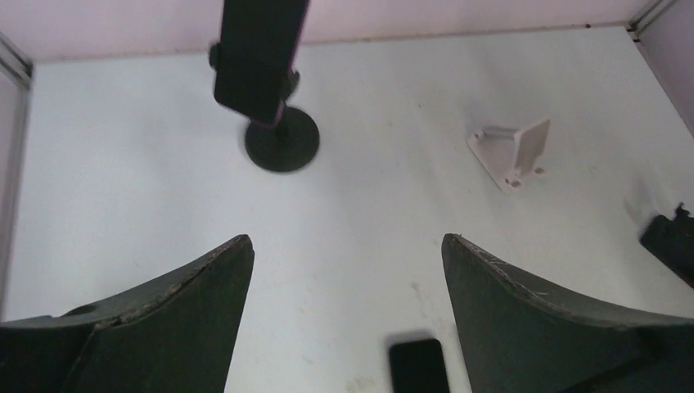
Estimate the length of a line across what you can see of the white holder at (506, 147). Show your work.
Physical span ≈ 9.2 cm
Edges: (508, 128), (517, 189)
Span in the image = √((517 - 508)² + (189 - 128)²) = 62 px
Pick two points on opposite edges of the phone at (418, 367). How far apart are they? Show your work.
Physical span ≈ 7.0 cm
Edges: (391, 372), (445, 364)
Span in the image = √((445 - 391)² + (372 - 364)²) = 55 px
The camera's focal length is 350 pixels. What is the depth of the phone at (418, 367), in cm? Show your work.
Distance = focal length × physical span / span in the image = 350 × 7.0 / 55 = 44.5 cm
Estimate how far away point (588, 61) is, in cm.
69.8
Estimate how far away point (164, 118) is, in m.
0.534
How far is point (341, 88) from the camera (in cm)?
59.6
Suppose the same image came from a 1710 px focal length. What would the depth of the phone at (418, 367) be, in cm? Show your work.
Distance = focal length × physical span / span in the image = 1710 × 7.0 / 55 = 217.6 cm
